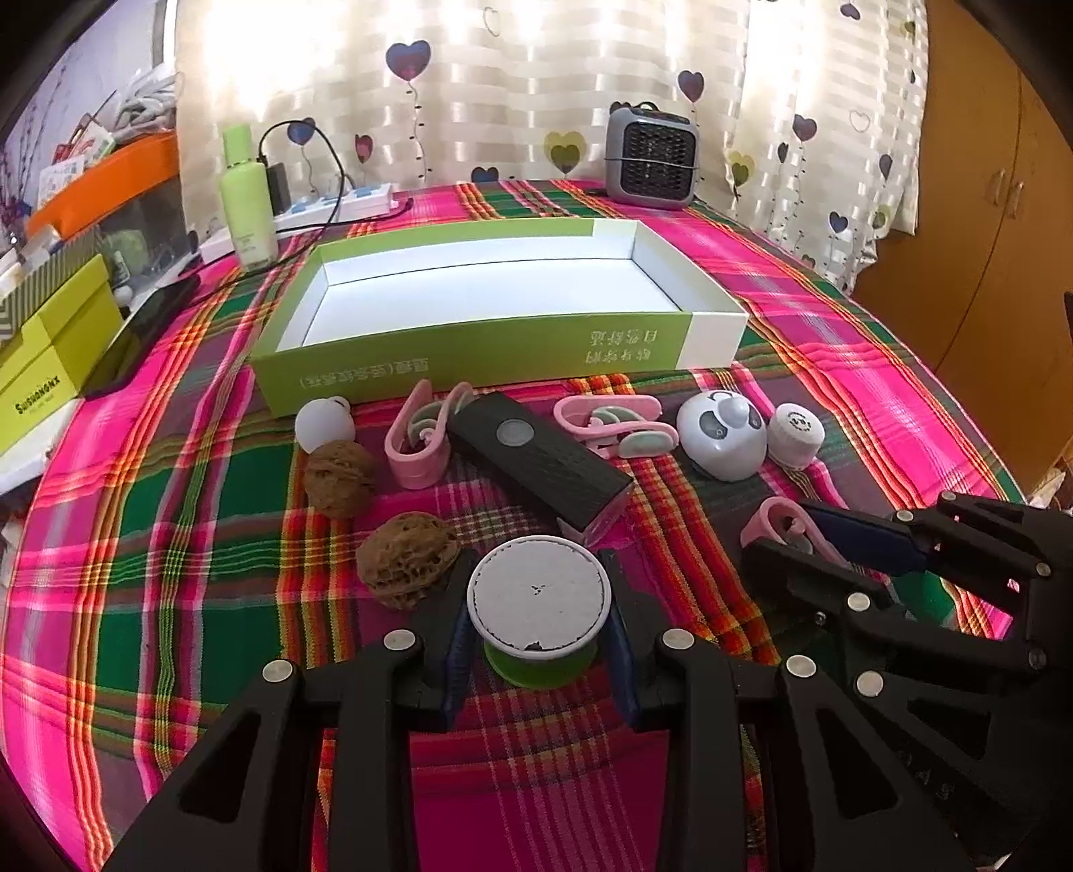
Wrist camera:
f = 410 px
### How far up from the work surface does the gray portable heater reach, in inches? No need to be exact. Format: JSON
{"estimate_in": 5}

